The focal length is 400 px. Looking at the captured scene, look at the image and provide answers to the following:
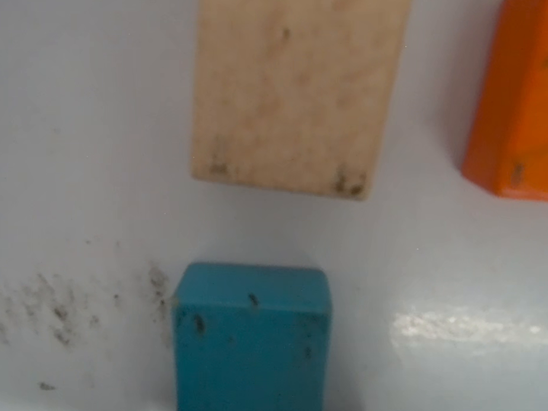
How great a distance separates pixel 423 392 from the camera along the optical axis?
0.297ft

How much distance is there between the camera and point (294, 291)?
76 millimetres

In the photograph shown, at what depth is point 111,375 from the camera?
9.2 centimetres

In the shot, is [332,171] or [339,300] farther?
[339,300]

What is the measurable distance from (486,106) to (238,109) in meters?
0.041

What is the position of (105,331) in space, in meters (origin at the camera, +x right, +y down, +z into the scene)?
(-0.039, 0.028, 0.089)

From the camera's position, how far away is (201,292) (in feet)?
0.240

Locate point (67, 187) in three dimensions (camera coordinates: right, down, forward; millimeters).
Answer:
(-42, -3, 79)

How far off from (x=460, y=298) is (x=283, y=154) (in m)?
0.049

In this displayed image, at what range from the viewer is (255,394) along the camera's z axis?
0.245 feet

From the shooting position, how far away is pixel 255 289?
2.97 inches

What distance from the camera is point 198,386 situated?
74mm

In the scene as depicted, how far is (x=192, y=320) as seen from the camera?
0.071 metres

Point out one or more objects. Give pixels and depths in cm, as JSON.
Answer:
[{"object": "teal block", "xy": [250, 359], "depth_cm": 7.3}]

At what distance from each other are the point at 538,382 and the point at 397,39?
7.7 centimetres

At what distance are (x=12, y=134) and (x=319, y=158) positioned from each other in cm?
6.0

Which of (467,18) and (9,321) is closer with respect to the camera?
(467,18)
